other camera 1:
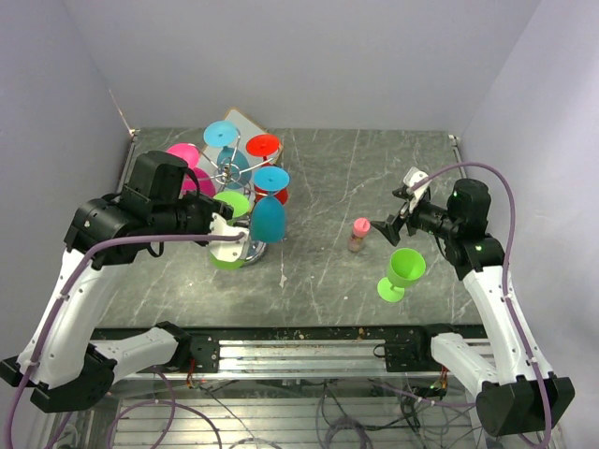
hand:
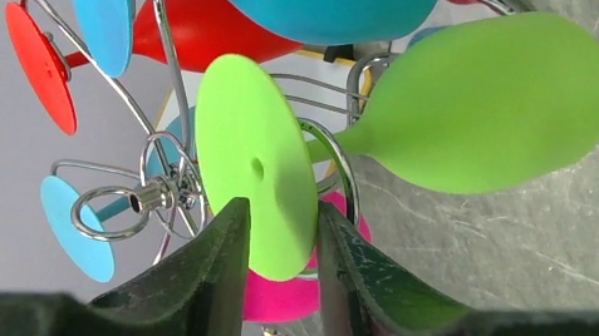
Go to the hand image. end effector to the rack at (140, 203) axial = 4 cm
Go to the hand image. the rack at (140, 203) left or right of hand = Left
